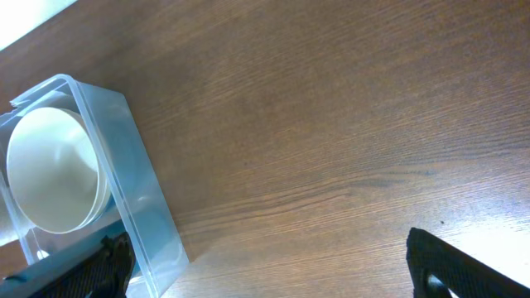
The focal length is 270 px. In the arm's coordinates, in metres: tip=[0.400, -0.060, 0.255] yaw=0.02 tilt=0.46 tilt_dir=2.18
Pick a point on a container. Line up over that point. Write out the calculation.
Container: at (137, 212)
Where the gripper would land: (318, 166)
Gap right in the image: about -0.220 m
Gap up in the image: about -0.061 m
Image right, in the arm's axes = (cos(yaw), sin(yaw)) = (cos(0.02), sin(0.02)) = (1.000, 0.020)
Image up, in the arm's axes = (-sin(yaw), cos(yaw)) = (-0.020, 1.000)
Move = gap right * image right + gap up * image up = -0.220 * (1.000, 0.020) + (-0.061) * (-0.020, 1.000) = (-0.219, -0.065) m
Target = tip + move = (0.400, -0.060) + (-0.219, -0.065) = (0.181, -0.125) m
Length of the move = sqrt((-0.219)^2 + (-0.065)^2) = 0.228 m
Lined up before moving (within 0.02 m)? 0.228 >= 0.02, so no
